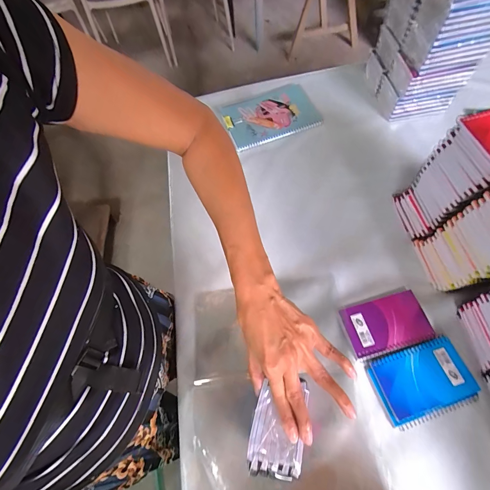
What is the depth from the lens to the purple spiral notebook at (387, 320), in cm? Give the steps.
Edge pixels: (346, 336), (423, 311)
Real span across the view ≈ 13.3 cm
Span in the image = √((423 - 346)² + (336 - 311)²) = 81 px
Focal length ≈ 290 px
Distance from the camera = focal length · real span / span in the image = 290 · 13.3 / 81 = 47.6 cm
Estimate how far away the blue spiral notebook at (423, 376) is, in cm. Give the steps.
Edge pixels: (378, 398), (464, 362)
Real span across the view ≈ 14.0 cm
Span in the image = √((464 - 378)² + (398 - 362)²) = 93 px
Distance from the camera = focal length · real span / span in the image = 290 · 14.0 / 93 = 43.7 cm
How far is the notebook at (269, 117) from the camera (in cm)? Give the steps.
Edge pixels: (227, 130), (311, 102)
Real span across the view ≈ 21.9 cm
Span in the image = √((311 - 227)² + (130 - 102)²) = 89 px
Distance from the camera = focal length · real span / span in the image = 290 · 21.9 / 89 = 71.4 cm
